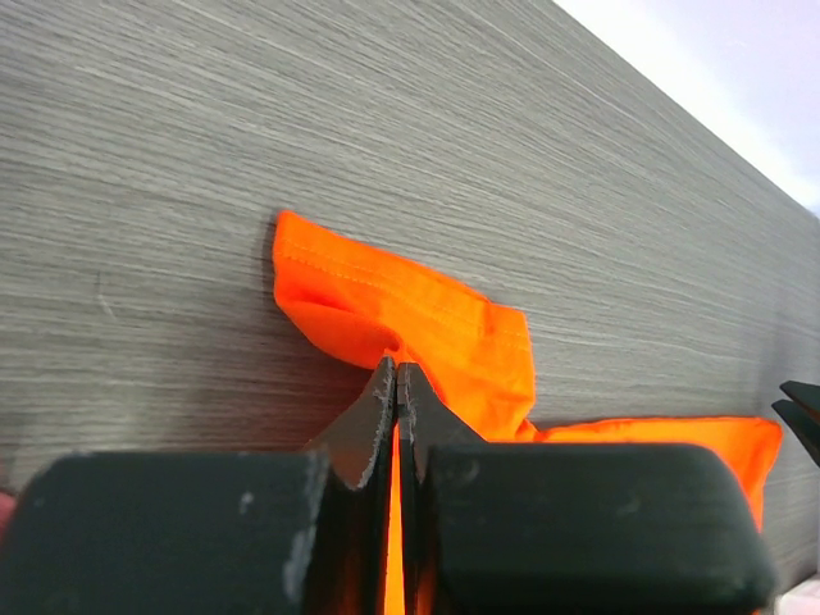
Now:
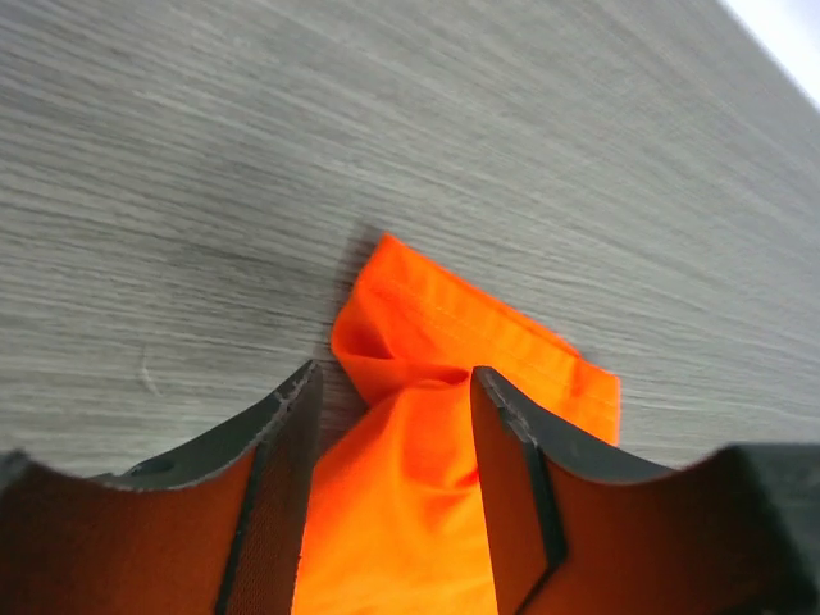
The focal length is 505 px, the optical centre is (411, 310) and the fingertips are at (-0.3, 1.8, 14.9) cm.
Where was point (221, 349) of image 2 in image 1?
[166, 278]
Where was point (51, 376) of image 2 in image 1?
[19, 299]
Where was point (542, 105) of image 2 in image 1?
[420, 81]
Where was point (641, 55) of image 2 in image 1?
[498, 44]
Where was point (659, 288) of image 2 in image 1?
[553, 236]
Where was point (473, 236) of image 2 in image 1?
[377, 187]
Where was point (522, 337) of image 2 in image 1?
[432, 286]
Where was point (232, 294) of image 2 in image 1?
[173, 231]
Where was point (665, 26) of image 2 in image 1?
[514, 22]
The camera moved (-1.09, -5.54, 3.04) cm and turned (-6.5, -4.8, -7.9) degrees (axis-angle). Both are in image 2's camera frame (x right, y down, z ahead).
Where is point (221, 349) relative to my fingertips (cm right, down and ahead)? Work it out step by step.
Same point in image 1: (166, 278)
Lens distortion: small
With the camera's turn undone = (166, 278) rotated by (6.5, 4.8, 7.9) degrees = (223, 192)
Shift in y = 192 - 349 = -157 px
Pixels from centre = 192 - 310 = -118 px
Depth = (focal length · move down - pixels from centre · move ahead) / shift = (505 · (-5.54) - (-118) · 3.04) / (-157) = (-2797.7 - (-358.72)) / (-157) = -2438.98 / (-157) = 15.5 cm
Right of the camera = (x - centre x) · depth / focal length = (221 - 411) · 15.5 / 505 = -5.8 cm
Down from the camera = (y - centre y) · depth / focal length = (349 - 310) · 15.5 / 505 = 1.2 cm
Offset = (right, down, depth) - fingertips = (-5.8, 1.2, 15.5) - (-0.3, 1.8, 14.9) = (-5.5, -0.6, 0.6) cm
Between the fingers? no
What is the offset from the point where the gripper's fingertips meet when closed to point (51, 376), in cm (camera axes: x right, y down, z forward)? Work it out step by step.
Same point in image 1: (19, 299)
Lens distortion: small
With the camera's turn undone = (19, 299) rotated by (6.5, 4.8, 7.9) degrees = (86, 195)
Shift in y = 195 - 376 = -181 px
Pixels from centre = 195 - 310 = -115 px
Depth = (focal length · move down - pixels from centre · move ahead) / shift = (505 · (-5.54) - (-115) · 3.04) / (-181) = (-2797.7 - (-349.6)) / (-181) = -2448.1 / (-181) = 13.5 cm
Right of the camera ≈ -9.8 cm
Down from the camera ≈ 1.8 cm
Offset = (right, down, depth) - fingertips = (-9.8, 1.8, 13.5) - (-0.3, 1.8, 14.9) = (-9.5, 0.0, -1.4) cm
Between the fingers? no
